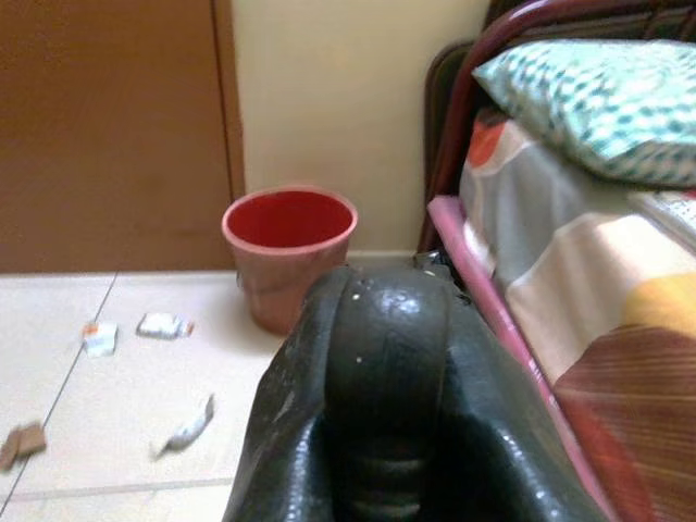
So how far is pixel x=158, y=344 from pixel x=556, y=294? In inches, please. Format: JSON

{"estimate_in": 34.5}

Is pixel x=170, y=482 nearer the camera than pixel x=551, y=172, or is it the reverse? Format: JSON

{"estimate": "pixel x=551, y=172"}

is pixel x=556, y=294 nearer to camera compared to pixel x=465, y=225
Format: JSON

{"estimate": true}

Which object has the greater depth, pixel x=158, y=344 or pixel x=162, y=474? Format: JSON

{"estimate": "pixel x=158, y=344"}

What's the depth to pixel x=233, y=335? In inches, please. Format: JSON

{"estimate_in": 42.8}

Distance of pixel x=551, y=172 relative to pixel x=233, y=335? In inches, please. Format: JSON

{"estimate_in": 31.3}

